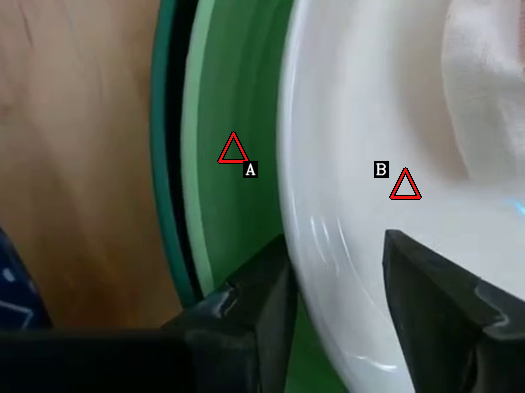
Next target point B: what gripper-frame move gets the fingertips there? 21 mm to the right, 12 mm up, 22 mm forward
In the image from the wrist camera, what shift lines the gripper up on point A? 28 mm to the left, 33 mm up
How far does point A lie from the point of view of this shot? 86 mm
